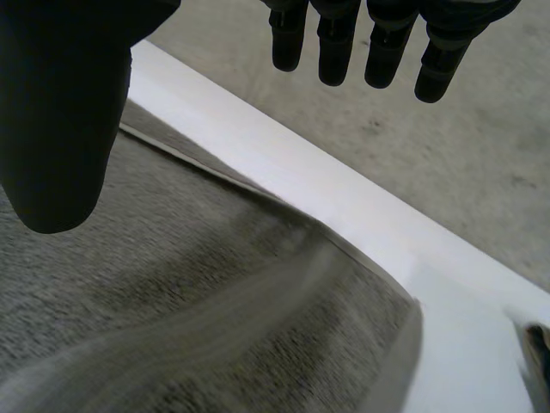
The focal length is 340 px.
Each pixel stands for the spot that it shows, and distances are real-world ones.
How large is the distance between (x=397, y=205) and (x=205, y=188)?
33.6cm

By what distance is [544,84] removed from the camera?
1.345 feet

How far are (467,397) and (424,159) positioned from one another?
0.348 meters

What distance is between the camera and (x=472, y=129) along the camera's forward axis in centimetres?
45.5

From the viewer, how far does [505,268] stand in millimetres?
471

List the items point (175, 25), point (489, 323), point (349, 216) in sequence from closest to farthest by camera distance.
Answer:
point (489, 323) → point (349, 216) → point (175, 25)

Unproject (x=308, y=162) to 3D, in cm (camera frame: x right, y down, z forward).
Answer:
(5.2, -6.0, 49.0)

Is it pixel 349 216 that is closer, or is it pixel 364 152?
pixel 349 216

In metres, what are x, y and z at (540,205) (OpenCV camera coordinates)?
(0.354, 0.002, 0.441)

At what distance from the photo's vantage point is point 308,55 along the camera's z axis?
52.8 cm

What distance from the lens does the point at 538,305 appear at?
1.302ft

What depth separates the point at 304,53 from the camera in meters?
0.529

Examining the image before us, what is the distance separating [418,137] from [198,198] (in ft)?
1.230

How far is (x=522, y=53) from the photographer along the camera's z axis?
412 millimetres

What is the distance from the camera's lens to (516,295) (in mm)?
395

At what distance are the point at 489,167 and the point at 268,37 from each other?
386 millimetres

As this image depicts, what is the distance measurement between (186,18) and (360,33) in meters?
0.318

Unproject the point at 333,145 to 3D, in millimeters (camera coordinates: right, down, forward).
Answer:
(100, -93, 547)

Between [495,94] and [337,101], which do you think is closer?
[495,94]

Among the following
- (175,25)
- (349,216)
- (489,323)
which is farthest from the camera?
(175,25)

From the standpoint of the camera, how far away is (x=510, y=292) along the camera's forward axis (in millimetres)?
393

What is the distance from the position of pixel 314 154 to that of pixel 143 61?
32.0 cm
